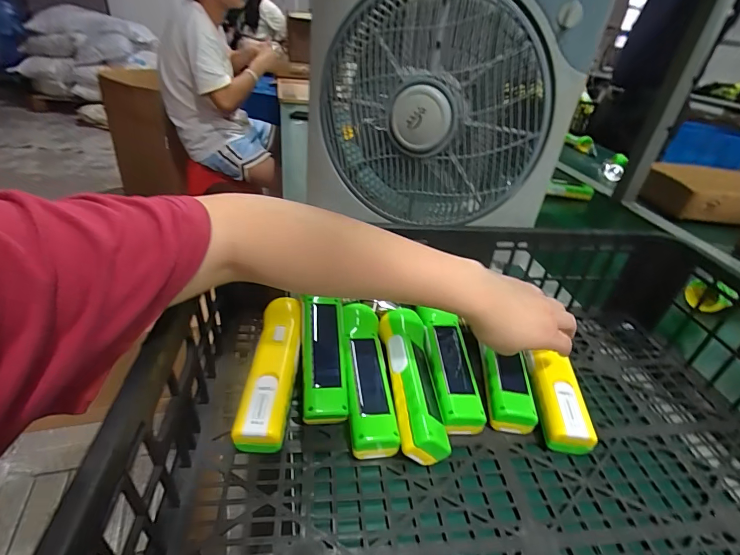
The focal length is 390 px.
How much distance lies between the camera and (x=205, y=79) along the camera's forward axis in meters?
1.508

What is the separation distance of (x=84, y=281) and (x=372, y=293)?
0.607 ft

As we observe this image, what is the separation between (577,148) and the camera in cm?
151.2

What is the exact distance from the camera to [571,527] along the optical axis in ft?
1.050

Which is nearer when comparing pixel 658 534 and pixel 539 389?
pixel 658 534

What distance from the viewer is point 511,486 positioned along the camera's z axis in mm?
344

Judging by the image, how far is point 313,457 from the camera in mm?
350

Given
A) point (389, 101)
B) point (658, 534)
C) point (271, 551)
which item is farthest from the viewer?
point (389, 101)

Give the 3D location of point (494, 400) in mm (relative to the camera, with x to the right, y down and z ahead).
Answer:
(124, 123, 385)

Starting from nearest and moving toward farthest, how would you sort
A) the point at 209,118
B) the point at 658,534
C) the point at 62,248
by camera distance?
the point at 62,248, the point at 658,534, the point at 209,118

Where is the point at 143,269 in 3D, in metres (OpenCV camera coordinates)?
(-0.132, -0.005, 0.225)

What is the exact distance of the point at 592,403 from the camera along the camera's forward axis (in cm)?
43.5

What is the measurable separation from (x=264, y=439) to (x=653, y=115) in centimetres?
111.4

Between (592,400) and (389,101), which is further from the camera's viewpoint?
(389,101)

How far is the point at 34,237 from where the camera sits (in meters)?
0.194

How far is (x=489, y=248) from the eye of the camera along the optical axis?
49.6 centimetres

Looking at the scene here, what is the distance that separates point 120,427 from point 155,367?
0.156 ft

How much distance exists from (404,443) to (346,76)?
20.58 inches

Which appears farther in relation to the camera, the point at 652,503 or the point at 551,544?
the point at 652,503

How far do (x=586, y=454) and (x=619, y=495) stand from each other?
4.0 cm

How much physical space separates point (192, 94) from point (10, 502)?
149.8cm

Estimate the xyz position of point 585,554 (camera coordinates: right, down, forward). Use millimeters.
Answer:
(169, 216, 303)

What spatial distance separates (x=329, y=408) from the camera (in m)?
0.356
